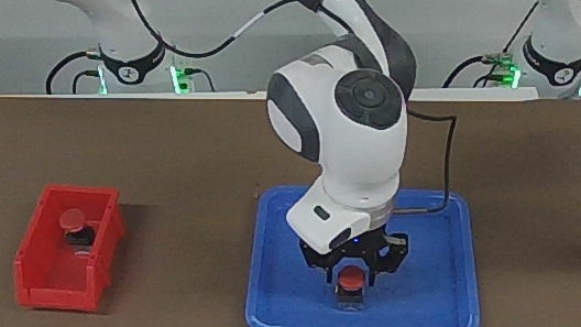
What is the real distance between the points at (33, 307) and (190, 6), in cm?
108.8
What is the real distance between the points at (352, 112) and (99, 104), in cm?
74.2
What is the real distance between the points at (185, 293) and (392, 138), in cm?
47.7
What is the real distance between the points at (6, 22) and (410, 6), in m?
1.09
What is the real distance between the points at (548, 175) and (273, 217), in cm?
47.0
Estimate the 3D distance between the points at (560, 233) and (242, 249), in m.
0.51
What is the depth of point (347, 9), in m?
0.77
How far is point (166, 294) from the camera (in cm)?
100.4
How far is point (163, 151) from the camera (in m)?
1.17
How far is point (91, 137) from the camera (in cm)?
117.7
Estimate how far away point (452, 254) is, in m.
1.05
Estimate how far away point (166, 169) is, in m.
1.14
